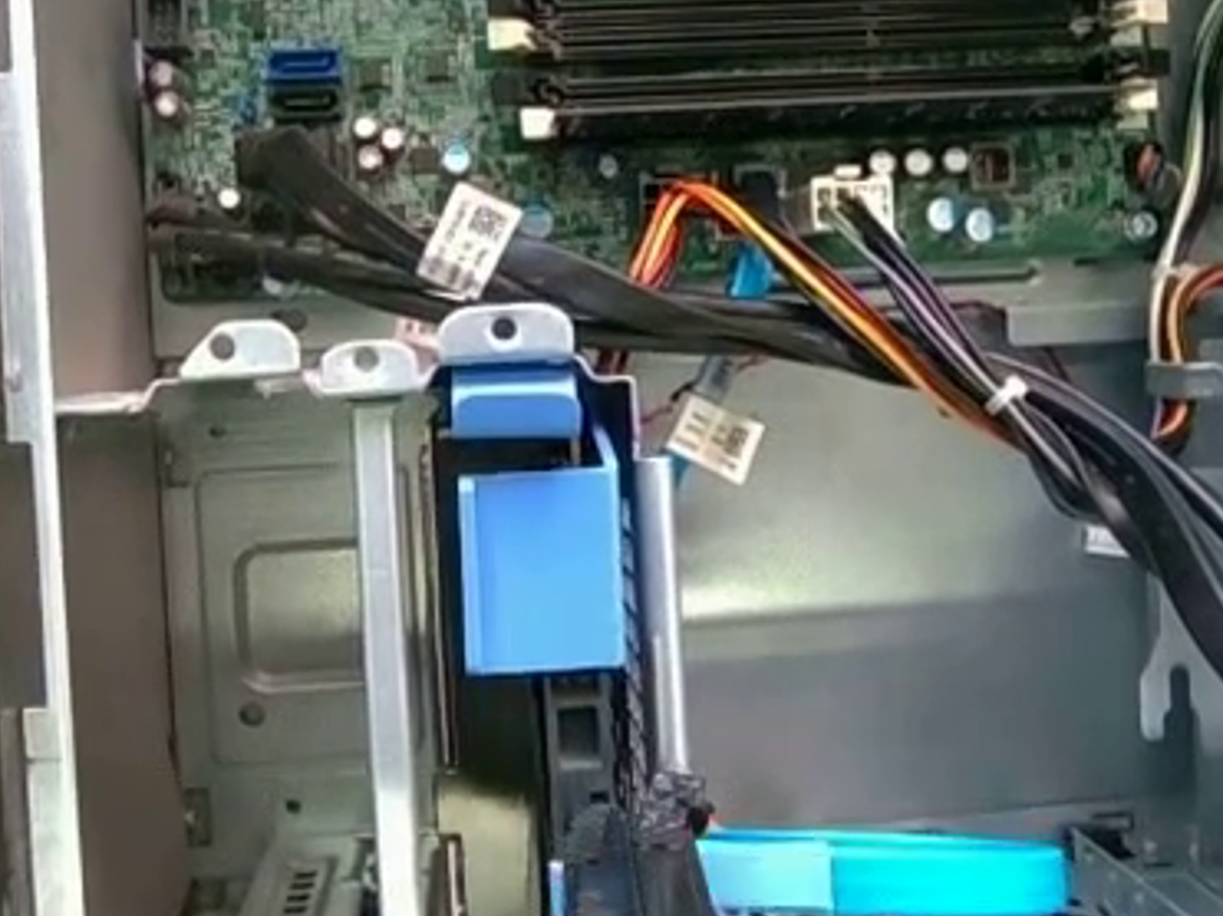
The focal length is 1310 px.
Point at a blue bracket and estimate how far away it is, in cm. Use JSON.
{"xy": [759, 868], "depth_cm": 20.1}
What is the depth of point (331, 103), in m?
0.30
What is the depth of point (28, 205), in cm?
15.6
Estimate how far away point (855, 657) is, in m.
0.33
